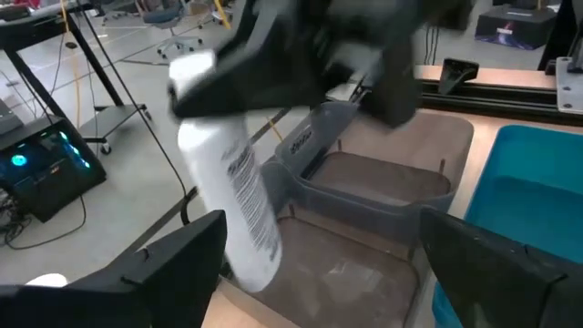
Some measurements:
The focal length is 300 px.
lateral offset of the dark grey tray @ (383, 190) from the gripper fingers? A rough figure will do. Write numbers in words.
Right ten centimetres.
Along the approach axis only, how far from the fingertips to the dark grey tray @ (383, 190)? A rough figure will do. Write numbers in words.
Twenty-five centimetres.
